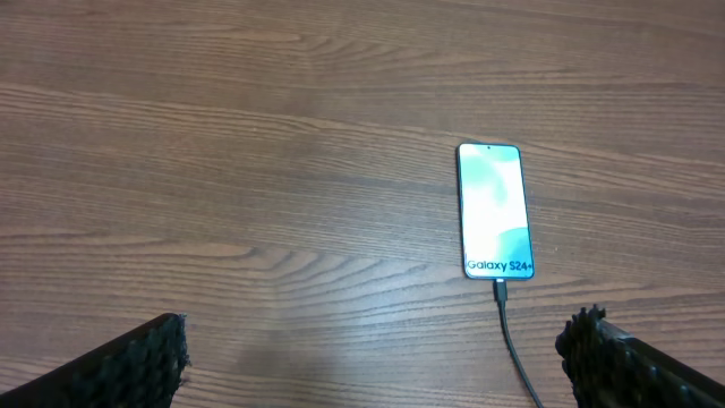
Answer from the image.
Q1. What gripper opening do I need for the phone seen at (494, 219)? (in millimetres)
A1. Somewhere near 75 millimetres.

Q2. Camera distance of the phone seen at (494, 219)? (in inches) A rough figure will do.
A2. That's 16 inches.

